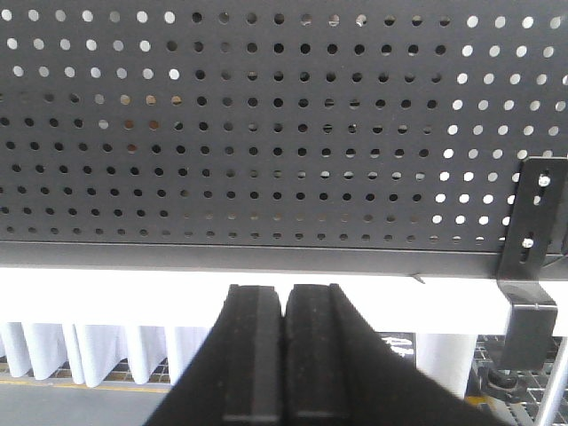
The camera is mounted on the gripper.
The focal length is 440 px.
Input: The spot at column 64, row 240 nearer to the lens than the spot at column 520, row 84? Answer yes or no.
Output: no
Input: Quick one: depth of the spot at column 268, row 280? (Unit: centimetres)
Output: 32.4 cm
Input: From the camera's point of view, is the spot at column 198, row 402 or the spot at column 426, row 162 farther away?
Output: the spot at column 426, row 162
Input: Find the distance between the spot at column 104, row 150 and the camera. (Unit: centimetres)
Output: 29.7 cm
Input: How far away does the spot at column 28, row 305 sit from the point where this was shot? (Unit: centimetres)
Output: 31.7 cm
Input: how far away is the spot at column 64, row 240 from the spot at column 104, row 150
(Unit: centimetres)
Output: 8.1 cm
